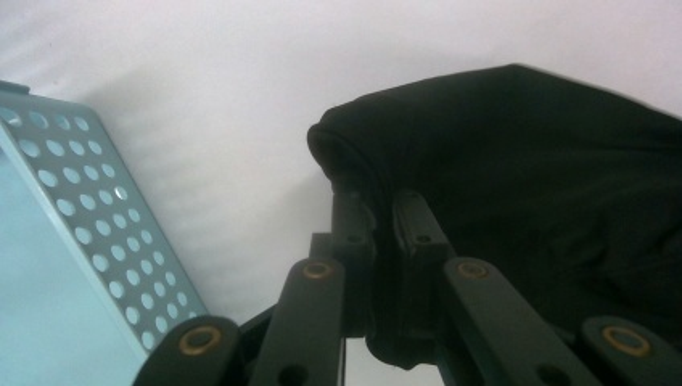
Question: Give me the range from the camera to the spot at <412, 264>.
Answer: About 0.079 metres.

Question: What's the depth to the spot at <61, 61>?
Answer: About 0.215 metres.

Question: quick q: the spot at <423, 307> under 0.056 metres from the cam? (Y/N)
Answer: N.

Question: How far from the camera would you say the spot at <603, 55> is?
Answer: About 0.235 metres.

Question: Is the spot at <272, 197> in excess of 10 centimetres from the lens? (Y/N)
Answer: Y.

